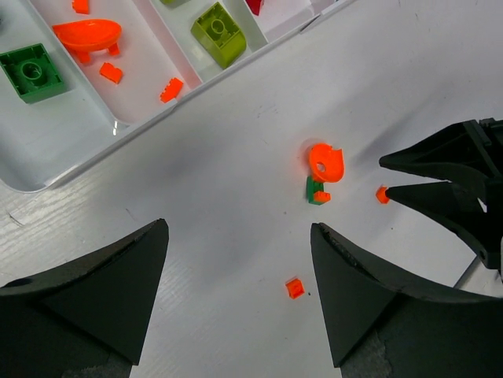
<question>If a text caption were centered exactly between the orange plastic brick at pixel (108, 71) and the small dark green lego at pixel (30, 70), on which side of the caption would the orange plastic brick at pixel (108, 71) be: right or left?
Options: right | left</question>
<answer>right</answer>
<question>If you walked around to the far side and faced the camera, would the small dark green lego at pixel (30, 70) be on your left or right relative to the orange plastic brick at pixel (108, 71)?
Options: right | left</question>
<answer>right</answer>
